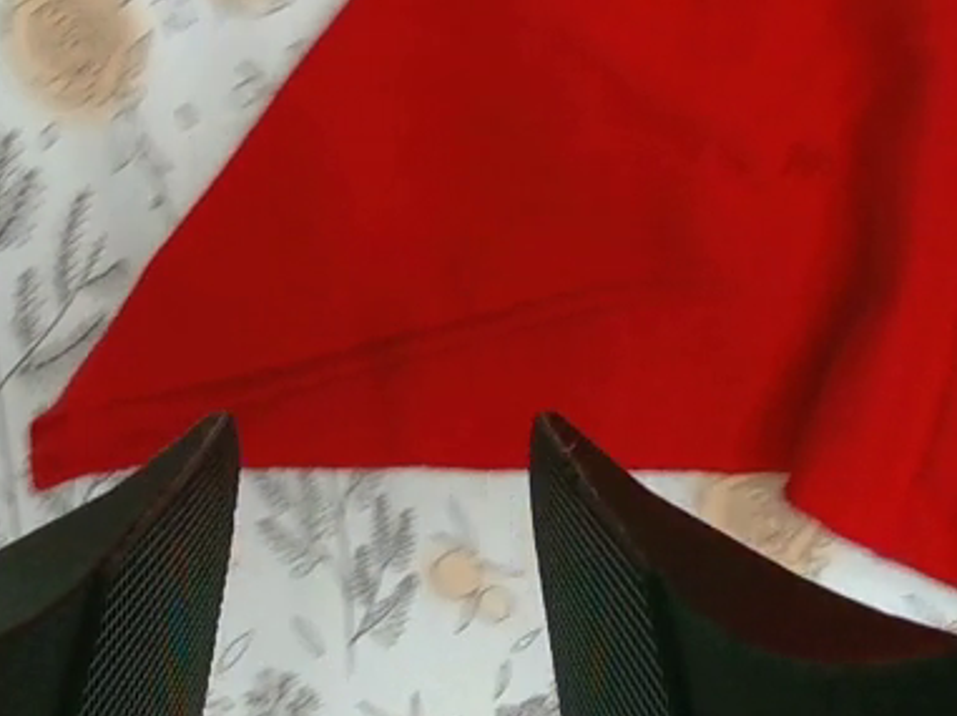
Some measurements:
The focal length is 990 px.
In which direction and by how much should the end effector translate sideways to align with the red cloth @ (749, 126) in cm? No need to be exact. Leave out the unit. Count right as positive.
7
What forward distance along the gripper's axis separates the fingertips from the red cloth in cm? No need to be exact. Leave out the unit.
6
